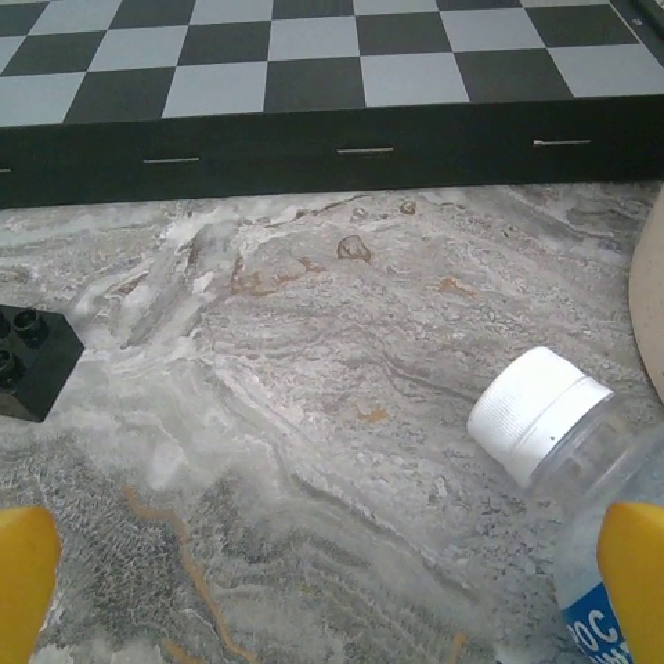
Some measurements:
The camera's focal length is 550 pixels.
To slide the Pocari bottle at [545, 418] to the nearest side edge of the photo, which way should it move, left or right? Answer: Right
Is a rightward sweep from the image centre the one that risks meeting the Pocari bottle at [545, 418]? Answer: Yes
